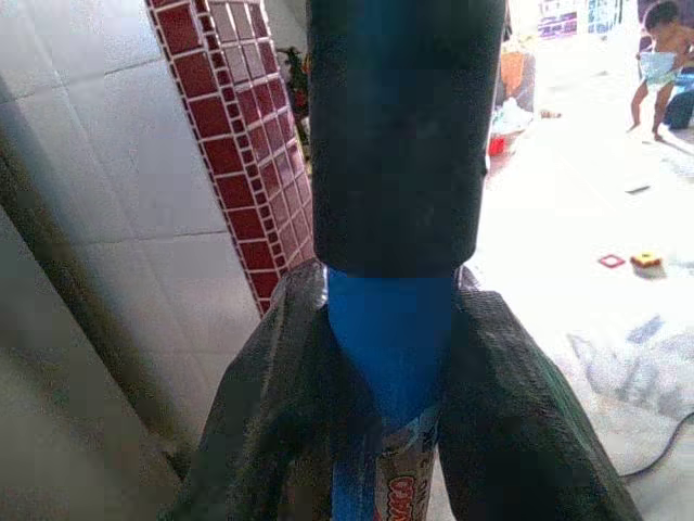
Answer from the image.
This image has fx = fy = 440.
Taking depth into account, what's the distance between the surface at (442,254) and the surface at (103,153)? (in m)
Somewhere around 0.71 m.
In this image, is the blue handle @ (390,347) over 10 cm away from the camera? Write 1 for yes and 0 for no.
0
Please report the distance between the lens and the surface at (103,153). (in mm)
The camera is 642 mm from the surface at (103,153).
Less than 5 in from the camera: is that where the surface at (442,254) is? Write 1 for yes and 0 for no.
1
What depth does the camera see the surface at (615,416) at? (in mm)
1022 mm.
